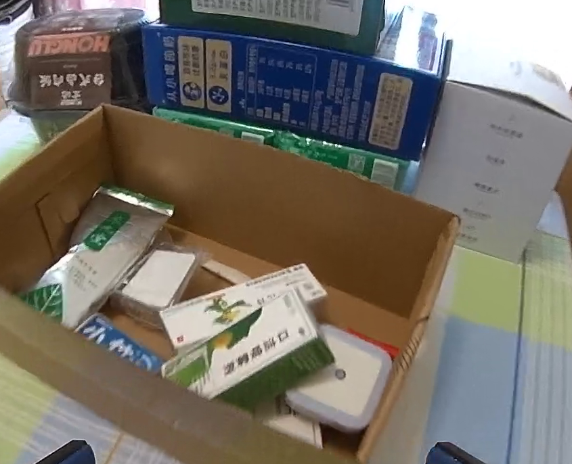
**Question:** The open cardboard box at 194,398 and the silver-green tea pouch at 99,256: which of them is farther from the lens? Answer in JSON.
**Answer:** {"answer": "silver-green tea pouch"}

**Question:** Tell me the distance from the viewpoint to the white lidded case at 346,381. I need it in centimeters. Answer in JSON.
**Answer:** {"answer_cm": 33.0}

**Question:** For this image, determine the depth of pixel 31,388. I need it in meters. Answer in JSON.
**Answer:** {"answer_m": 0.366}

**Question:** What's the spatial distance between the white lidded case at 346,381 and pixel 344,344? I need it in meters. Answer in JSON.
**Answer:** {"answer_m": 0.028}

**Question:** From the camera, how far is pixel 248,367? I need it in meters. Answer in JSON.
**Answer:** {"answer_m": 0.309}

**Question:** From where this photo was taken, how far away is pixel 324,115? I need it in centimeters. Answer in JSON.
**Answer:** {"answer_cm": 45.8}

